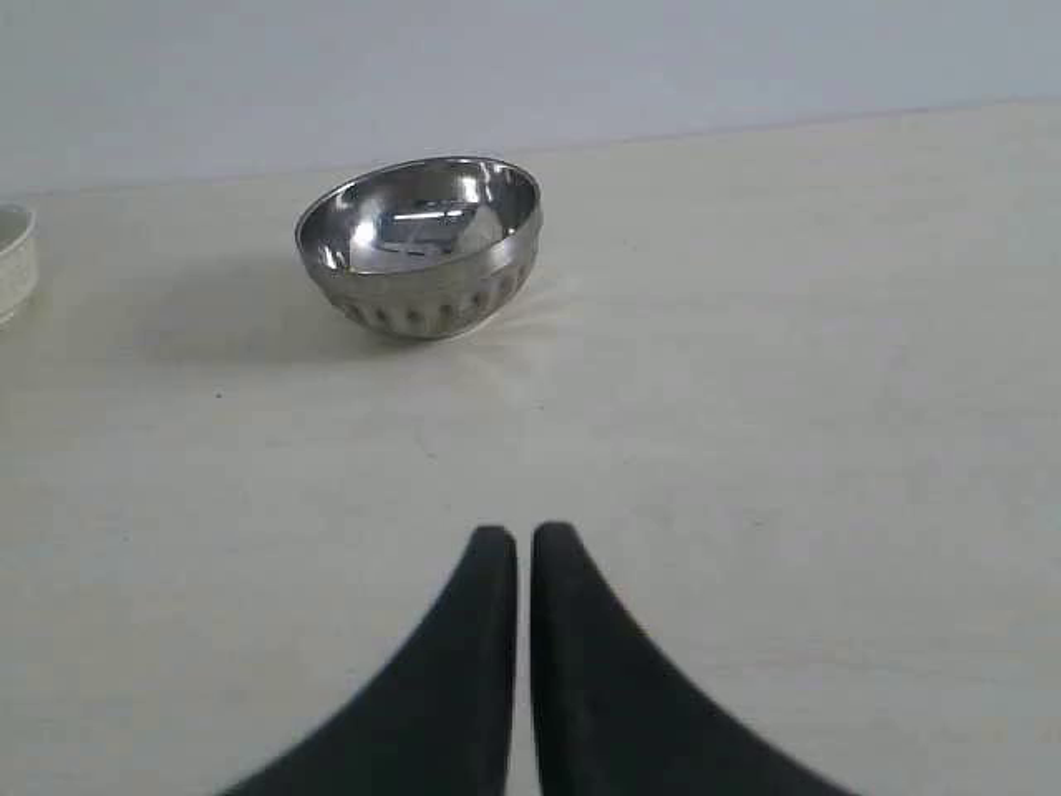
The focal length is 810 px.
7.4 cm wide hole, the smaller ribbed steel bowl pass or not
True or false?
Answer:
false
